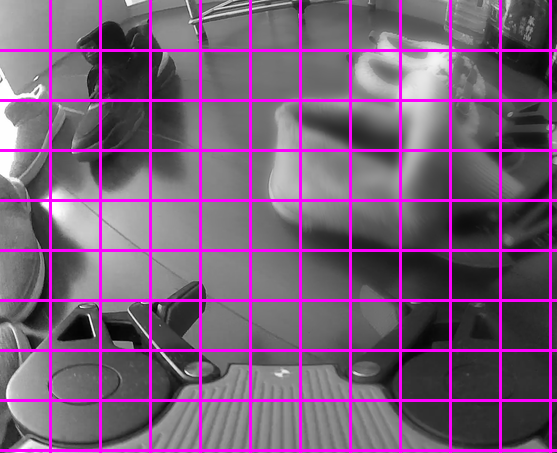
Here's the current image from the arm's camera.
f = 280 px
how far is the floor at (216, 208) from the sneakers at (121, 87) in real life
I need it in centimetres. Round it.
27 centimeters

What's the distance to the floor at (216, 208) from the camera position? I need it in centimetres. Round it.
27 centimeters

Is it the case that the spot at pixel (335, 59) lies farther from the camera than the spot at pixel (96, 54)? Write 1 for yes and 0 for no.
1

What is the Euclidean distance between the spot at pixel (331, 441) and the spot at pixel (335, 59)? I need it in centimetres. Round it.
51 centimeters

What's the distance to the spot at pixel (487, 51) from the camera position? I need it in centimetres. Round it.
45 centimeters

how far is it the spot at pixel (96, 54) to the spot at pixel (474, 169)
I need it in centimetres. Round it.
49 centimeters

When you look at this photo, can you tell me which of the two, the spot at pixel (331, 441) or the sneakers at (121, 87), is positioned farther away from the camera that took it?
the sneakers at (121, 87)

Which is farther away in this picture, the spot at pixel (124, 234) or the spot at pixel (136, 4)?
the spot at pixel (136, 4)

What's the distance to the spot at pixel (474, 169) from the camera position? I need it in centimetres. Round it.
14 centimeters

